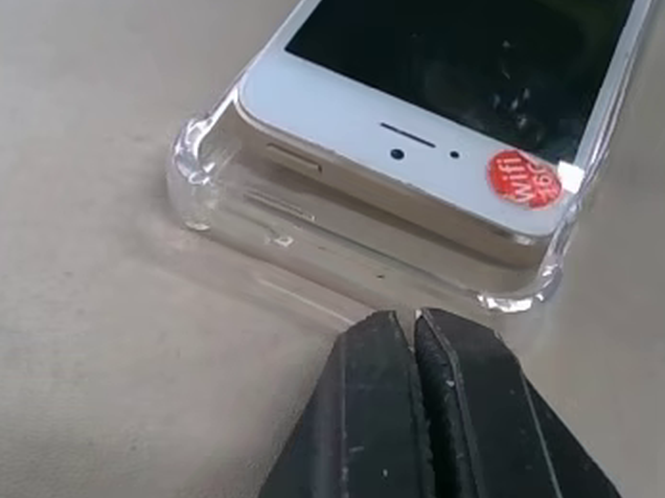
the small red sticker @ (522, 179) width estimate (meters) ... 0.01
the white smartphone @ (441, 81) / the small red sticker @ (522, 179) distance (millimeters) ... 22
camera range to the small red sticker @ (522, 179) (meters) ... 0.11
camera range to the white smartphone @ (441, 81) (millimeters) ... 117
